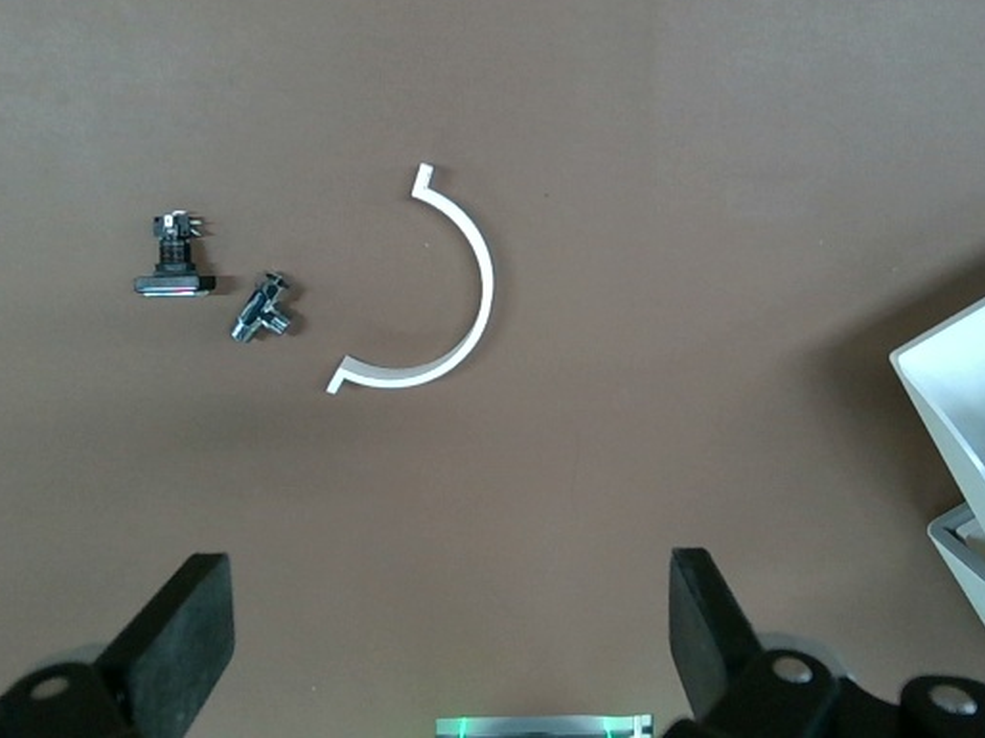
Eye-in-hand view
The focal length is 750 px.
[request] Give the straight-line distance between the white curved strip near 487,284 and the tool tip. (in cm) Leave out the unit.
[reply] 41.6
